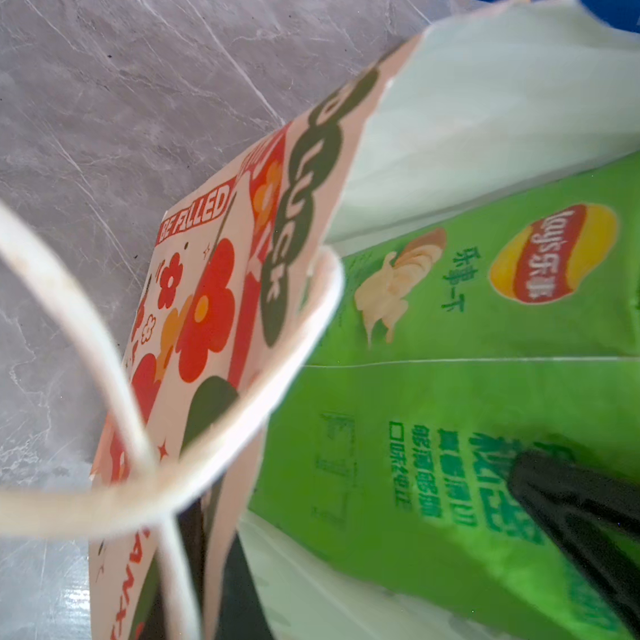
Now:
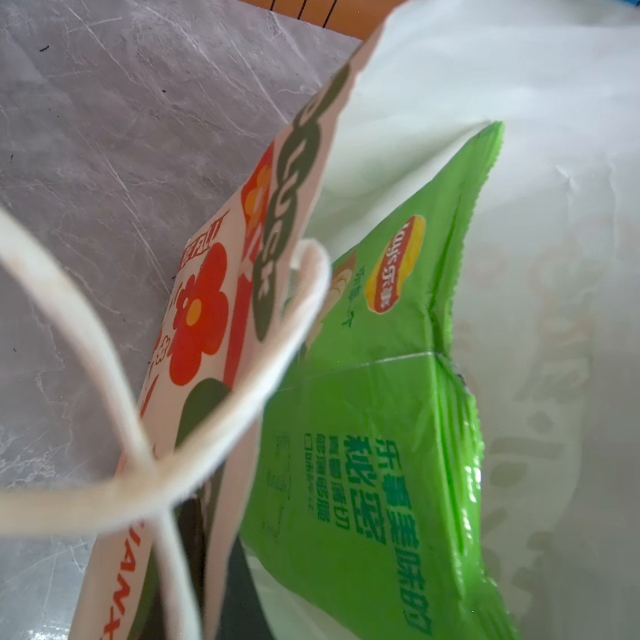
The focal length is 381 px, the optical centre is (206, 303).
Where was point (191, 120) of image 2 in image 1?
[141, 85]
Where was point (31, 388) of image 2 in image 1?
[6, 382]
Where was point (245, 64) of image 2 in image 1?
[195, 13]
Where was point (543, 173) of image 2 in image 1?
[447, 138]
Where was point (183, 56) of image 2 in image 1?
[127, 14]
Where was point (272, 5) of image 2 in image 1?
out of view
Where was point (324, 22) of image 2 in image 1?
out of view
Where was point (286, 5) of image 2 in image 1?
out of view
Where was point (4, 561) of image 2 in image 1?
[0, 541]
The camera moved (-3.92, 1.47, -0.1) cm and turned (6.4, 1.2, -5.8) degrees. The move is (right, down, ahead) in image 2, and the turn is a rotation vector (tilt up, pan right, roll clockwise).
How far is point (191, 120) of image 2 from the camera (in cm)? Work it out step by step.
Match in image 1: (141, 85)
Lens distortion: small, but non-square pixels can throw off triangulation
Depth ≈ 40.7 cm
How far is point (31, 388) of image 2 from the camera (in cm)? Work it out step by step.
Match in image 1: (6, 382)
Lens distortion: small
Without the rotation = (6, 382) rotated by (-6.4, -1.2, 5.8) degrees = (-19, 407)
Parallax in x = -19 - 31 = -50 px
Pixels from centre = -19 - 206 = -225 px
Depth = (focal length · move right - pixels from centre · move ahead) / parallax = (381 · (-3.92) - (-225) · (-0.1)) / (-50) = (-1493.52 - 22.5) / (-50) = -1516.02 / (-50) = 30.3 cm
